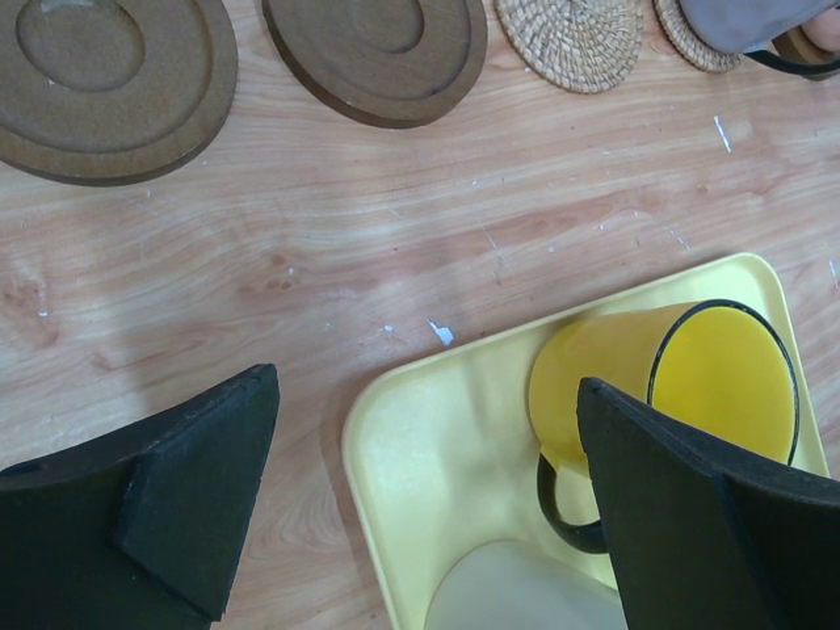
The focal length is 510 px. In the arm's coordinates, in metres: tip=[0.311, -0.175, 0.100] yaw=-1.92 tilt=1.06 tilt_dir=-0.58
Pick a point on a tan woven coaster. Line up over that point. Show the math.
Tan woven coaster: pixel (582, 45)
Spot straight below the gripper: (350, 385)
Error right in the picture ≈ 0.124 m
Error up in the picture ≈ 0.198 m
Picture right, in the arm's axes = (cos(yaw), sin(yaw)) = (cos(-1.92), sin(-1.92)) = (-0.342, -0.940)
Picture up, in the arm's axes = (-sin(yaw), cos(yaw)) = (0.940, -0.342)
Move = error right × picture right + error up × picture up = 0.124 × (-0.342, -0.940) + 0.198 × (0.940, -0.342) = (0.144, -0.184) m
Target = tip + move = (0.311, -0.175) + (0.144, -0.184) = (0.455, -0.359) m
Length of the move = √(0.144² + (-0.184)²) = 0.234 m
Already lined up (within 0.02 m)? 0.234 ≥ 0.02, so no
